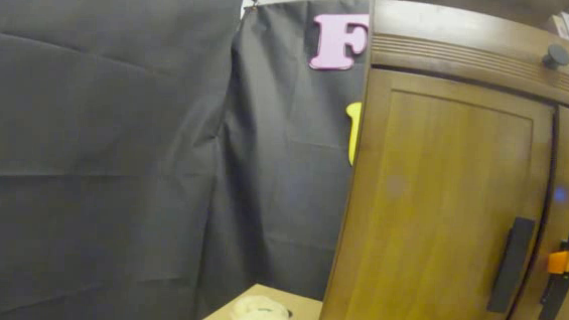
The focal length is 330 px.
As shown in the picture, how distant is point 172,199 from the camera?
1.00 m

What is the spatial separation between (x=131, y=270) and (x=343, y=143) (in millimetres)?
846

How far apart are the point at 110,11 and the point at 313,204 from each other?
95.9 cm

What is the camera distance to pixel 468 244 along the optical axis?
36.3cm

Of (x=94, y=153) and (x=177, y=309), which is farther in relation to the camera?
(x=177, y=309)

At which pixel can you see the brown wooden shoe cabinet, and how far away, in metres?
(450,205), 0.374 metres

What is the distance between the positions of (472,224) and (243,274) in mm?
961

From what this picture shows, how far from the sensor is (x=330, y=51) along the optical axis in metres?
1.17

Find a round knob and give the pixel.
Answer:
[557, 57]

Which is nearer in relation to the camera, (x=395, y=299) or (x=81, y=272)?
(x=395, y=299)

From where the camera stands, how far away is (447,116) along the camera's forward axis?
379 millimetres

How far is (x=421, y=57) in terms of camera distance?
0.39m

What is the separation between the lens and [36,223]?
59.4 cm

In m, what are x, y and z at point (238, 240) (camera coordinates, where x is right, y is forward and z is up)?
(-0.171, 1.149, -0.335)

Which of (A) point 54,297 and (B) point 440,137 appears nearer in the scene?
(B) point 440,137

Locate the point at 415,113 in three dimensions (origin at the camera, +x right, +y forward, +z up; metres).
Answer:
(0.168, 0.392, 0.075)

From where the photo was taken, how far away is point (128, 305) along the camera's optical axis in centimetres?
83.2

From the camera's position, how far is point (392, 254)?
391 millimetres

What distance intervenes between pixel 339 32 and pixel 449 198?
39.73 inches
